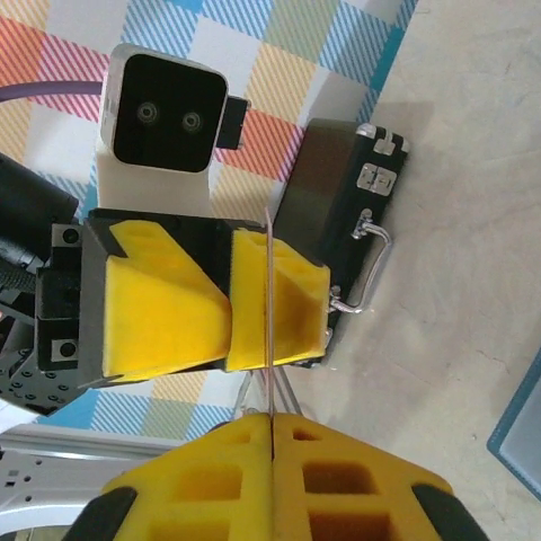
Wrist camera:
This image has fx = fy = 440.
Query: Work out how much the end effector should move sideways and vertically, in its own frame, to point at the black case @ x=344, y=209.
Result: 8.3 centimeters right; 8.0 centimeters down.
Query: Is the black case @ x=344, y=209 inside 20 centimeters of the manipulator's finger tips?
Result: No.
